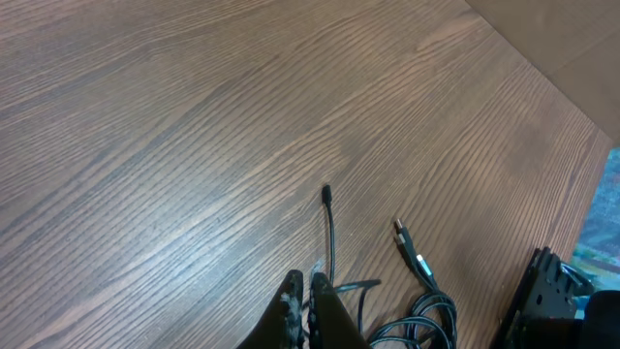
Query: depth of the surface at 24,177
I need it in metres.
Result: That's 0.309m.
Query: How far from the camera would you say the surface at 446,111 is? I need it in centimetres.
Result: 54.3cm, roughly.
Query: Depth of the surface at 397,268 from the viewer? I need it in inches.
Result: The surface at 397,268 sits about 15.7in away.
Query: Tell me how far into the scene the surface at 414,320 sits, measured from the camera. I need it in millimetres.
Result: 357mm from the camera.
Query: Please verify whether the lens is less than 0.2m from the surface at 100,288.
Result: No
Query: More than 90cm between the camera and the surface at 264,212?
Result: No
